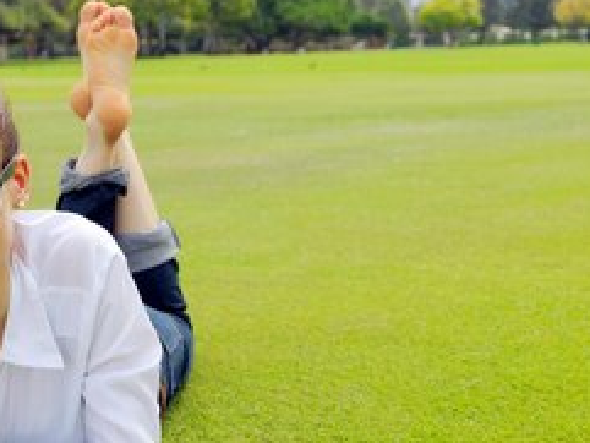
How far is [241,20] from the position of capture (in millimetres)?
72008

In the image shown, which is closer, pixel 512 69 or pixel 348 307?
pixel 348 307

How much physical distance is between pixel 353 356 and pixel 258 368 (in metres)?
0.35

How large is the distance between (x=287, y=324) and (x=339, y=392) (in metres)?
0.94

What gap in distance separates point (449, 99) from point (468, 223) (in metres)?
14.2

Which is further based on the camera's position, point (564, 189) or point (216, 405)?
point (564, 189)

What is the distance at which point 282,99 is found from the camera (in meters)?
21.8

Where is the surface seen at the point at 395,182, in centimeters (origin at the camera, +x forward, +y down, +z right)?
(905, -31, 78)

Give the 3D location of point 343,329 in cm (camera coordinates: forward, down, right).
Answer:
(444, 41, 19)

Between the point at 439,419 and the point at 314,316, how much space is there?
4.61 feet

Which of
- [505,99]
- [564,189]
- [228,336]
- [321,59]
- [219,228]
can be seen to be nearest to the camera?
[228,336]

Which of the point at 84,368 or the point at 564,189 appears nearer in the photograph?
the point at 84,368

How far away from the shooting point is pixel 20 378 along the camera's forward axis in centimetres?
249

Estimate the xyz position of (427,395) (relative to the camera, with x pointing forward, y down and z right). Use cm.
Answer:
(354, 53, 40)

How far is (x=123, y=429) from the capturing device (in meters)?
2.48

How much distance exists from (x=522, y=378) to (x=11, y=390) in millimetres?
1769

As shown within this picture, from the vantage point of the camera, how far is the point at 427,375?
3.76 m

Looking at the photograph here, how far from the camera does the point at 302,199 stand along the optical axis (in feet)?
26.8

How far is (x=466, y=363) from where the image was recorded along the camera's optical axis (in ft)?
12.7

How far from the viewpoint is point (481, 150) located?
446 inches

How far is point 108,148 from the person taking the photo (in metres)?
3.47

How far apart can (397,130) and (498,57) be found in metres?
36.6

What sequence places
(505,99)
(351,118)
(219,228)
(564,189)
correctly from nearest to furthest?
(219,228) < (564,189) < (351,118) < (505,99)
